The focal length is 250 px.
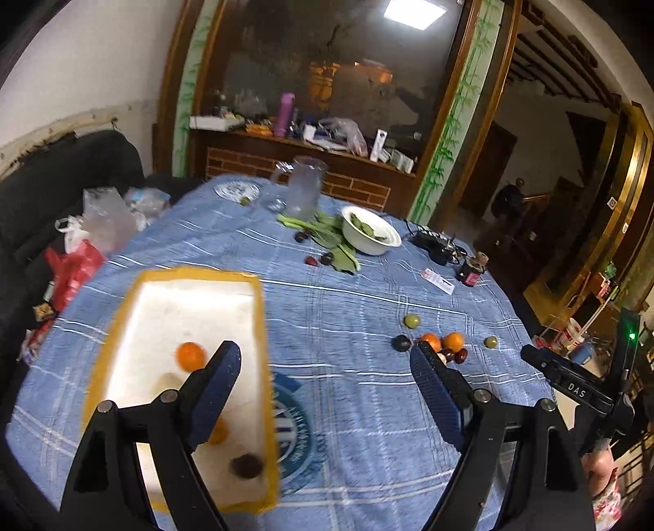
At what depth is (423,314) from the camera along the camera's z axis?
0.428 metres

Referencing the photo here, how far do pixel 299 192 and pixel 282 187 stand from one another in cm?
20.1

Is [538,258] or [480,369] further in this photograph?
[538,258]

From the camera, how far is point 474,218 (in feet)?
13.604

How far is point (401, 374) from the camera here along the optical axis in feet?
1.063

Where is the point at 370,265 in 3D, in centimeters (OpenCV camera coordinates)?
(9.2, -2.0, 52.0)

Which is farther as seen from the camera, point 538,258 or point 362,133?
point 538,258

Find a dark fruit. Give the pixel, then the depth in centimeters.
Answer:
[246, 466], 16.8 centimeters

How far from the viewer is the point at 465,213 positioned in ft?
13.720

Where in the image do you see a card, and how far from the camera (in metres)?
(440,282), 0.550 metres

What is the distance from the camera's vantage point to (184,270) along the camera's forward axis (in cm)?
31.3

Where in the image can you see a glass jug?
(303, 188)

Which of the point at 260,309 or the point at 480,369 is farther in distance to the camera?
the point at 480,369

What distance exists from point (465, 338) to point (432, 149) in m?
1.020

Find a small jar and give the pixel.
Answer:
(470,271)

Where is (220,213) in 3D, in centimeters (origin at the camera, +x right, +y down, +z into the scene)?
(-23.9, -14.1, 52.3)

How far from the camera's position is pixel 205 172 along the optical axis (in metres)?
1.180

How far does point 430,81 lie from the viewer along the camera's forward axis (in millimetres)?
949

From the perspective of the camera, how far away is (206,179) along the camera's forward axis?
3.942 feet

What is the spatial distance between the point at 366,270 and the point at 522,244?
3.402 m

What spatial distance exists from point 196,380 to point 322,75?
1420 mm
